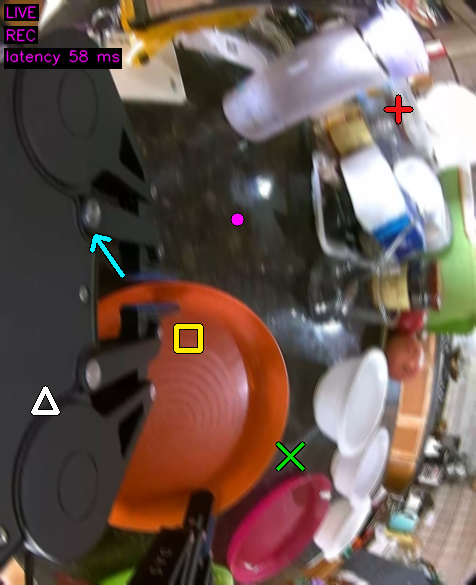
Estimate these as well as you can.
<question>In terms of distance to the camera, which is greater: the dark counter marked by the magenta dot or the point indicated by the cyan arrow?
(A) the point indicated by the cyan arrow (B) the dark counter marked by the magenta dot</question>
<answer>(B)</answer>
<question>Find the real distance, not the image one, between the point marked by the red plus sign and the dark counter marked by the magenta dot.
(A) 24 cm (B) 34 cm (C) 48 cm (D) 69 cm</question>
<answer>(A)</answer>
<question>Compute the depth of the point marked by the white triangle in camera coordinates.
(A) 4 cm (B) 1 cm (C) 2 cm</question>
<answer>(A)</answer>
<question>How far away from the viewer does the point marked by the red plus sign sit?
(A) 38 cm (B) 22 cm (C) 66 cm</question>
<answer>(B)</answer>
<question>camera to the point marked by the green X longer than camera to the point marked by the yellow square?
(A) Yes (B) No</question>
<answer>(A)</answer>
